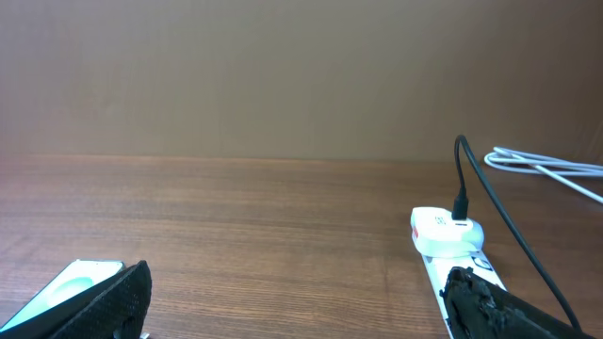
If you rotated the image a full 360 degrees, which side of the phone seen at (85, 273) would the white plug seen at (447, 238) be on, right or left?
right

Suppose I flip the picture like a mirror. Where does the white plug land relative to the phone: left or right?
left

